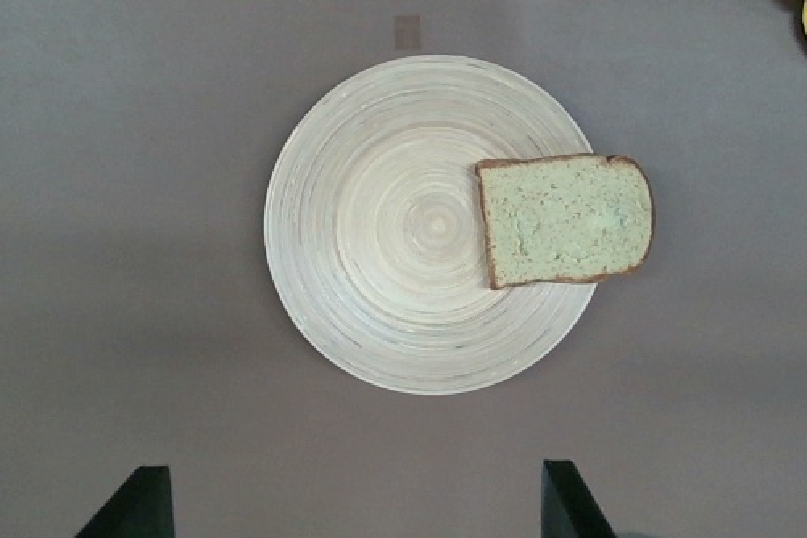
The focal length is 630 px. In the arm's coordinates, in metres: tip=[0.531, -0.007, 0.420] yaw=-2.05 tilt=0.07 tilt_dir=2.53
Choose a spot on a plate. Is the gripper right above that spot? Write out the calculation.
Plate: at (374, 224)
Going straight down, the gripper lands at: (393, 233)
Gap right in the image ≈ -0.017 m
Gap up in the image ≈ 0.009 m
Image right, in the arm's axes = (cos(yaw), sin(yaw)) = (cos(-2.05), sin(-2.05)) = (-0.461, -0.887)
Image up, in the arm's axes = (-sin(yaw), cos(yaw)) = (0.887, -0.461)
Move = gap right × image right + gap up × image up = -0.017 × (-0.461, -0.887) + 0.009 × (0.887, -0.461) = (0.016, 0.011) m
Target = tip + move = (0.531, -0.007) + (0.016, 0.011) = (0.547, 0.004) m
Length of the move = √(0.016² + 0.011²) = 0.019 m
Lined up (within 0.02 m)? 0.019 < 0.02, so yes
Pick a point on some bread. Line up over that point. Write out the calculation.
Bread: at (567, 219)
Going straight down, the gripper lands at: (393, 233)
Gap right in the image ≈ 0.150 m
Gap up in the image ≈ 0.016 m
Image right, in the arm's axes = (cos(yaw), sin(yaw)) = (cos(-2.05), sin(-2.05)) = (-0.461, -0.887)
Image up, in the arm's axes = (-sin(yaw), cos(yaw)) = (0.887, -0.461)
Move = gap right × image right + gap up × image up = 0.150 × (-0.461, -0.887) + 0.016 × (0.887, -0.461) = (-0.055, -0.140) m
Target = tip + move = (0.531, -0.007) + (-0.055, -0.140) = (0.476, -0.147) m
Length of the move = √((-0.055)² + (-0.140)²) = 0.150 m
Lined up already (within 0.02 m)? 0.150 ≥ 0.02, so no
